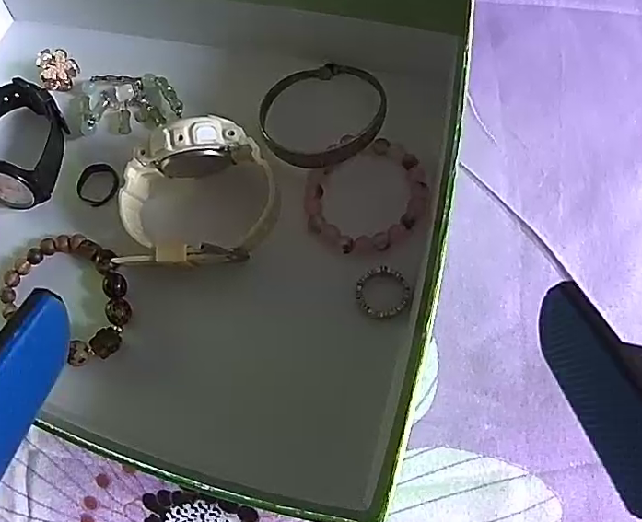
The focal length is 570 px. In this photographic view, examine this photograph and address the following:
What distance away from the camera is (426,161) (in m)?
0.253

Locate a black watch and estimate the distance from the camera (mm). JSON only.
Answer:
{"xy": [18, 143], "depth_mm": 268}

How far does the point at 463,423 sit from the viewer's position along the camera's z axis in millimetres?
219

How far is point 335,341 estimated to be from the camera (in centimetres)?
23.0

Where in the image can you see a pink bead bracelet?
(367, 193)

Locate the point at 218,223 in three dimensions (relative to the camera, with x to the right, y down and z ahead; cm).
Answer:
(-4.5, -1.6, 24.8)

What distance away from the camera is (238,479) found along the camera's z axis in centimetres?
21.2

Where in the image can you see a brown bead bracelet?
(69, 295)

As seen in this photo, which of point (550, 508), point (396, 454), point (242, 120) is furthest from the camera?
point (242, 120)

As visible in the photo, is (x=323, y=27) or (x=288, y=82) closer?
(x=323, y=27)

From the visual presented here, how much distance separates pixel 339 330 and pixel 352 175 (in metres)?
0.071

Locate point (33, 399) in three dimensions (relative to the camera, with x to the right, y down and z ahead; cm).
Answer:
(-5.0, 2.7, 9.1)

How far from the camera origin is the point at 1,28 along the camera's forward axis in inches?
11.48

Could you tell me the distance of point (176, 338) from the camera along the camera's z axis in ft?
0.761

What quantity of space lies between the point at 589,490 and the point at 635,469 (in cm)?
16.1

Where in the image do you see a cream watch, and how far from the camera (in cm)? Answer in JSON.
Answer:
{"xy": [192, 190], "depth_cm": 25.3}

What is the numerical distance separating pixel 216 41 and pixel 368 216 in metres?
0.126

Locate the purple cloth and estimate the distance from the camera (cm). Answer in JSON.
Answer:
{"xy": [638, 100], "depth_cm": 26.8}

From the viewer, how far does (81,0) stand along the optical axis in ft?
0.881

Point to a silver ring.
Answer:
[383,291]

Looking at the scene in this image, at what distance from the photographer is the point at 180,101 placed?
0.272 meters

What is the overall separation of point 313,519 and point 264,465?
7.7 centimetres

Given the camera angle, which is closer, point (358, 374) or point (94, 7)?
point (358, 374)
